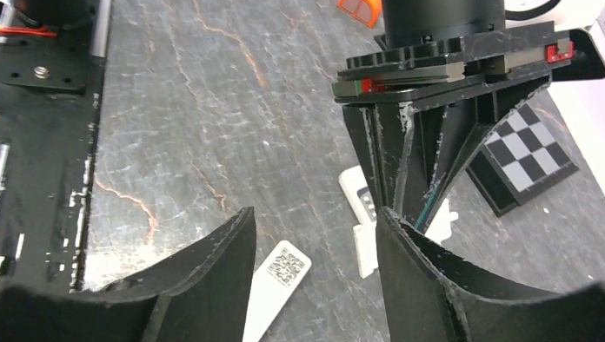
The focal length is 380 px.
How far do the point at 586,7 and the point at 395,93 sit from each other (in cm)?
13.1

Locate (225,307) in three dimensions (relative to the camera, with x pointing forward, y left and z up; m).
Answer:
(0.101, 0.020, -0.037)

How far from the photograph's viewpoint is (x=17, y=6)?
0.37 meters

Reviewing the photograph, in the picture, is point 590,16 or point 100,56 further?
point 100,56

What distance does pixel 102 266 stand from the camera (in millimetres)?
307

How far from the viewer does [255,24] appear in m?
0.49

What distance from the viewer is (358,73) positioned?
0.18 m

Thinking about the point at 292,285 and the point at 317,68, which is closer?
the point at 292,285

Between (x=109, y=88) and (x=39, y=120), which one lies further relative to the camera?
(x=109, y=88)

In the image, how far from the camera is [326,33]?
534 mm

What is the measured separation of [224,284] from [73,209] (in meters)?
0.28

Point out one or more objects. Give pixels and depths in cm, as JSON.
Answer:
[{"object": "shorter white remote", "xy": [355, 194], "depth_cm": 39.8}]

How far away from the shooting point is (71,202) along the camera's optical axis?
1.058 ft

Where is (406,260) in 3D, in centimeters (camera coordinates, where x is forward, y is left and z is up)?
(9.5, -2.7, -2.3)

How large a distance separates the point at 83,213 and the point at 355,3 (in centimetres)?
45.7

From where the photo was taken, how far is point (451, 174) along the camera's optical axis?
19.1cm

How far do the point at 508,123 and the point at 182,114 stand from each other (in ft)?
1.40

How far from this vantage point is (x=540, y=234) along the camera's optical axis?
0.48m
